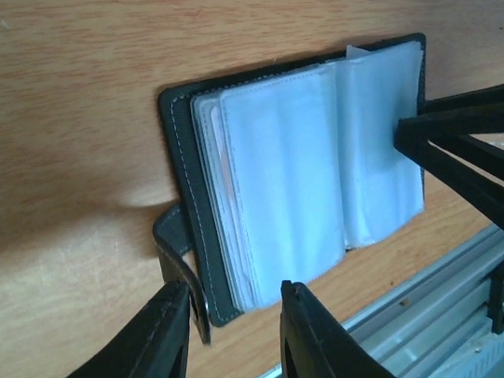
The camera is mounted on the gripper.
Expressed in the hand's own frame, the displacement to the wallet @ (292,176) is 0.9 inches right, 0.1 inches up and 2.7 inches forward.
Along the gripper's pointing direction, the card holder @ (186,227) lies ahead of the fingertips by 1.9 inches.
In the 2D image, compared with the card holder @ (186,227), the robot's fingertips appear lower.
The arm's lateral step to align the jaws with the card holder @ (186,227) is 0.8 inches left.
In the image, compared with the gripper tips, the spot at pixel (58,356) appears lower.
